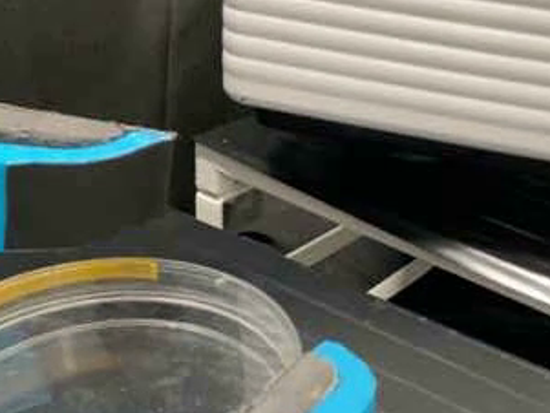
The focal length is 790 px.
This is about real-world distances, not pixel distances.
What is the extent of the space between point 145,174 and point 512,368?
0.111m

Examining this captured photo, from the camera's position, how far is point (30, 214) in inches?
7.60

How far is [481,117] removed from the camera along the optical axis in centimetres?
24.1

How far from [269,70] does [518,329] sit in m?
0.114

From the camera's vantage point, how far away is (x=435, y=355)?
216 millimetres

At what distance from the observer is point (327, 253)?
289 mm

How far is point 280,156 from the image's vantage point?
314 millimetres

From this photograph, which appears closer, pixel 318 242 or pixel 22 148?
pixel 22 148

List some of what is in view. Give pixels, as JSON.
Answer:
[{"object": "clear petri dish", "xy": [83, 401]}]

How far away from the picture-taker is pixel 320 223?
0.298 metres

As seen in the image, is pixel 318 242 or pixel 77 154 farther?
pixel 318 242

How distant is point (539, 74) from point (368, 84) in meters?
0.051

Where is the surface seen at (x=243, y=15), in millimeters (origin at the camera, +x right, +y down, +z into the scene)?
(-9, -58, 252)

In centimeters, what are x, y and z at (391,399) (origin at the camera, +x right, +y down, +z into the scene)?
(3.0, 5.0, 19.9)

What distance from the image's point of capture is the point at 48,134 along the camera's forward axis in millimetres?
201

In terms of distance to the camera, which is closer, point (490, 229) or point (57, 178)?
point (57, 178)

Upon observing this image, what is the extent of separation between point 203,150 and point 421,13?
0.115 m

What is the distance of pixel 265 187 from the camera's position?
1.001 ft
